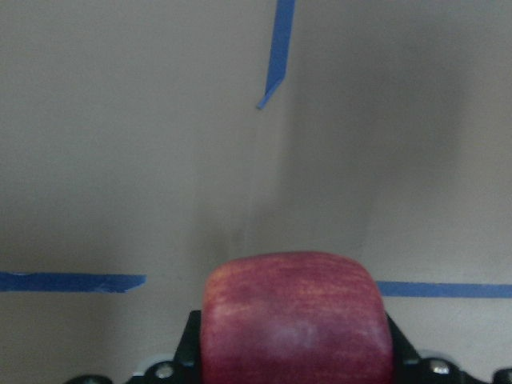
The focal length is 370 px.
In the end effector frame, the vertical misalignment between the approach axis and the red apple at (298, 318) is 0.3 inches up.
